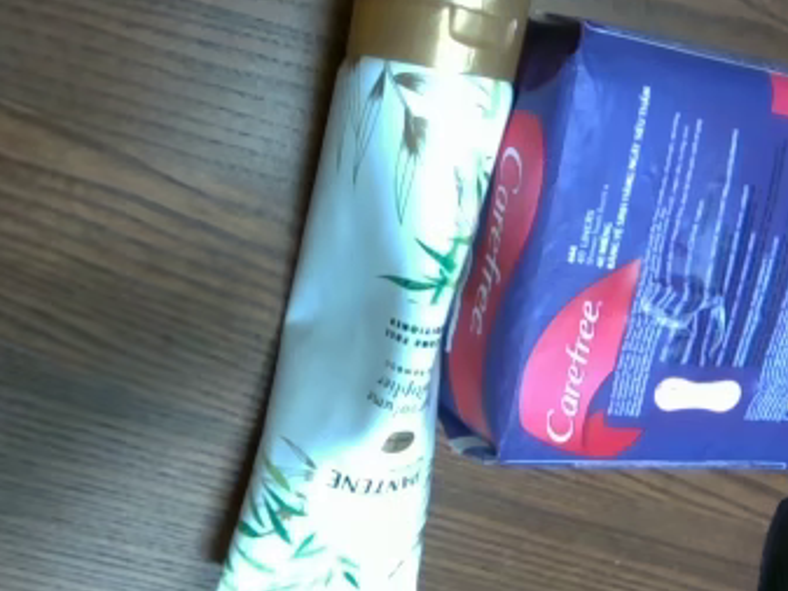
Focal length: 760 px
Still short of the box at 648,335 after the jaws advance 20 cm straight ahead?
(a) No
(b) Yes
(a) No
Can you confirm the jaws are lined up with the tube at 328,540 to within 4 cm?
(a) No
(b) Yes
(a) No
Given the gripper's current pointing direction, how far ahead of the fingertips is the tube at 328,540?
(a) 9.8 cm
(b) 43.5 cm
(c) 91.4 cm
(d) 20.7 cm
(a) 9.8 cm
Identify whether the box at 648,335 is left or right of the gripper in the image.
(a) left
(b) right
(b) right
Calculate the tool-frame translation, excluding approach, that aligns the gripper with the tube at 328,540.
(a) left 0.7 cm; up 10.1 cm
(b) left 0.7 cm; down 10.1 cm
(b) left 0.7 cm; down 10.1 cm
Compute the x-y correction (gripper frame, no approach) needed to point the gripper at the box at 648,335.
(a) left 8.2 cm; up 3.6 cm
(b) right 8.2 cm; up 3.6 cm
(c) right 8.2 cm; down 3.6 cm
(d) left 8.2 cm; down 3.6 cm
(c) right 8.2 cm; down 3.6 cm
